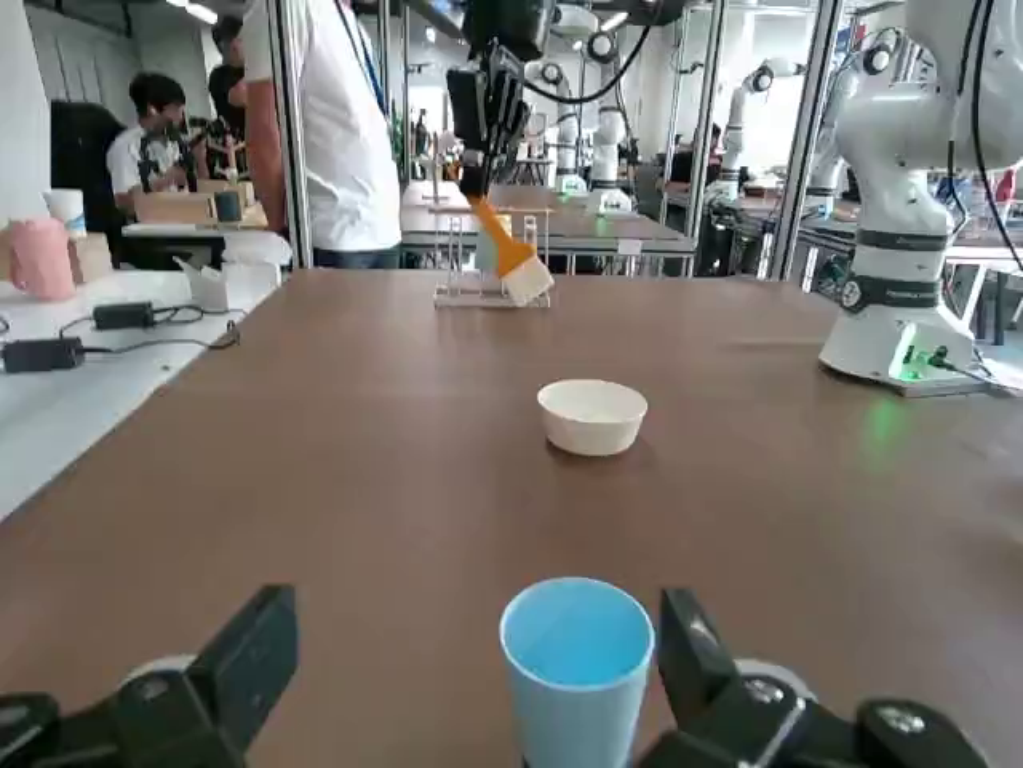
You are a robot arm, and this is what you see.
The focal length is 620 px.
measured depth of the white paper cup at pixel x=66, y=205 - 128.9cm
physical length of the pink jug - 15.0cm
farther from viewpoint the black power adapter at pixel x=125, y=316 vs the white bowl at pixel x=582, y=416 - the black power adapter
